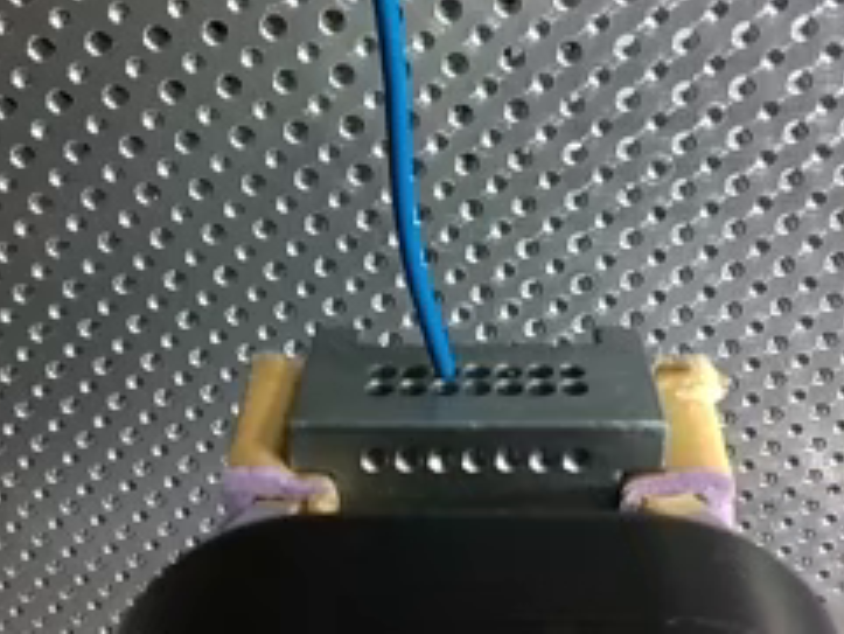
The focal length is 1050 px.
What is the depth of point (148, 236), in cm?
40.5
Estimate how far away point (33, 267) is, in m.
0.412
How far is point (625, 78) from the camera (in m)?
0.370
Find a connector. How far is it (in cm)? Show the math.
Location: (474, 415)
Endpoints: (288, 422), (660, 422)
Span in the image = 660 - 288 = 372 px
Real span: about 3.9 cm
Distance from the camera = focal length * real span / span in the image = 1050 * 3.9 / 372 = 11.0 cm
